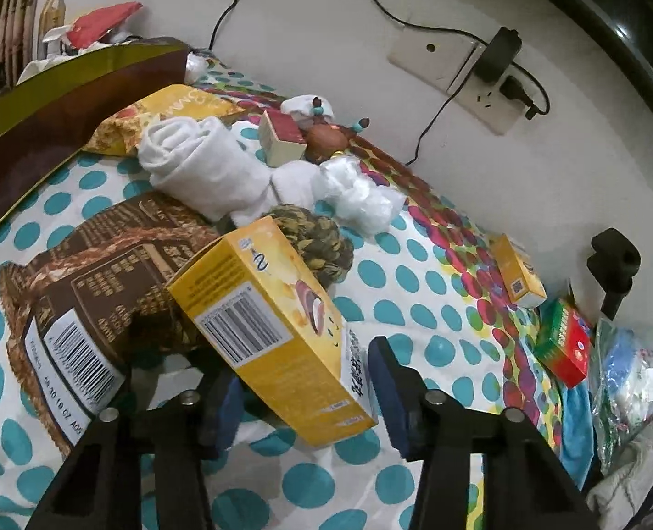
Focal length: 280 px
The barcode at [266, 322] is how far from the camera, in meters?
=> 0.082 meters
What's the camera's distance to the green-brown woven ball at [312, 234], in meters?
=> 0.141 meters
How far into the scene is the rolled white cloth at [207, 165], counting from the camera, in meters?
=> 0.132 meters
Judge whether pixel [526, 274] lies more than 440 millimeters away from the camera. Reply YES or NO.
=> NO
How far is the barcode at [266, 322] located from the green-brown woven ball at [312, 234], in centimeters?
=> 6.8 centimeters
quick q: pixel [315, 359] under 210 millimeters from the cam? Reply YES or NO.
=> YES
